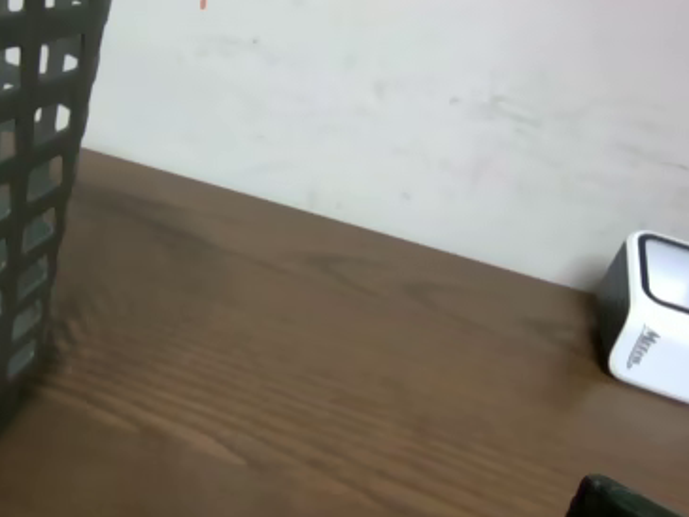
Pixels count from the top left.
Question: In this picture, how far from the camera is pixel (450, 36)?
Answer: 55.6 cm from the camera.

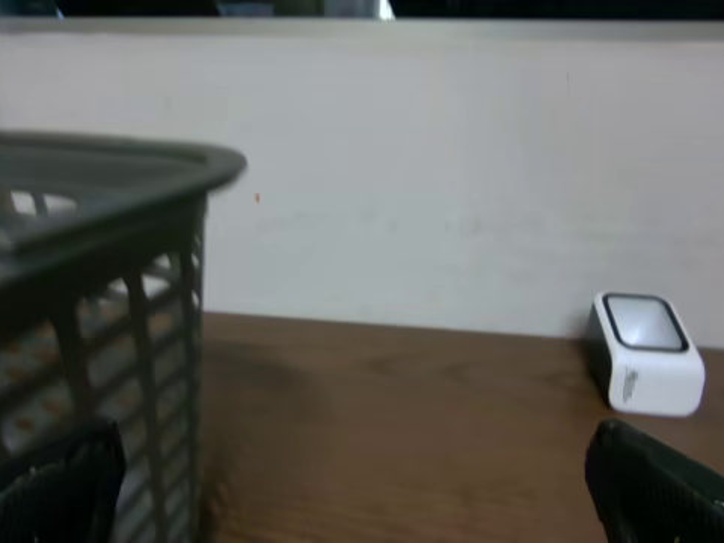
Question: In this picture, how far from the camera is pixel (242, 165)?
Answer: 23.7 cm from the camera.

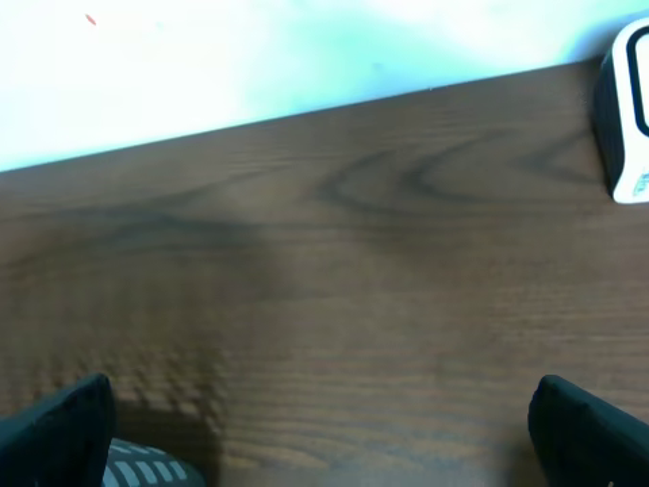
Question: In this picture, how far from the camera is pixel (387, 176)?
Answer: 43.4 cm from the camera.

